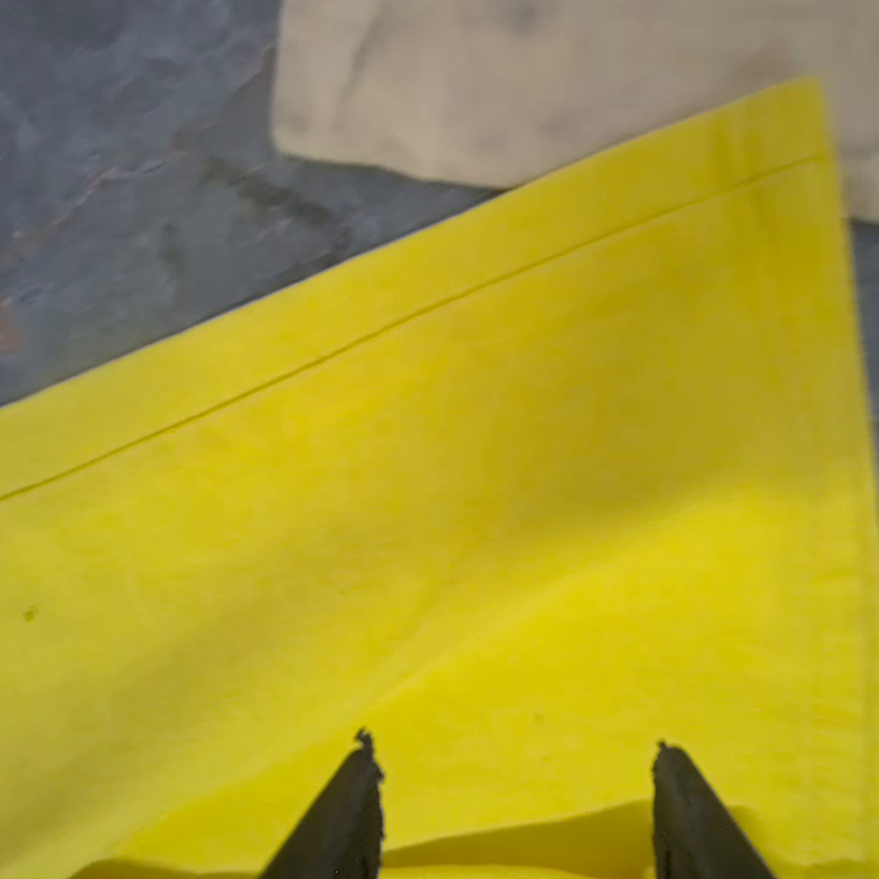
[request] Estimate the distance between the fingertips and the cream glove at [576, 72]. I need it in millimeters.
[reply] 142 mm
